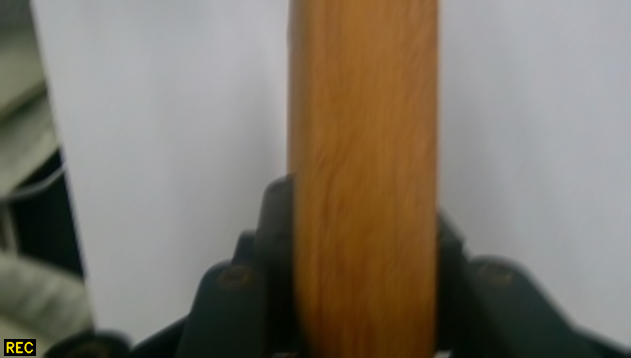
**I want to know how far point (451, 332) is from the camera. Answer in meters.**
approximately 0.077 m

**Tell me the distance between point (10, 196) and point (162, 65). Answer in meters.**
approximately 0.136 m

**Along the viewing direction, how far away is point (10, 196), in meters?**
approximately 0.264 m

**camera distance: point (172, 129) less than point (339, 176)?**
no

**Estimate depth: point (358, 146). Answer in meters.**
approximately 0.071 m

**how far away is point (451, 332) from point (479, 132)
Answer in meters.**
approximately 0.192 m

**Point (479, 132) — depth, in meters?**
approximately 0.246 m

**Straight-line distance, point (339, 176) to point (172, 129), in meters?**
approximately 0.204 m

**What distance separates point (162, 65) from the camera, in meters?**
approximately 0.253 m

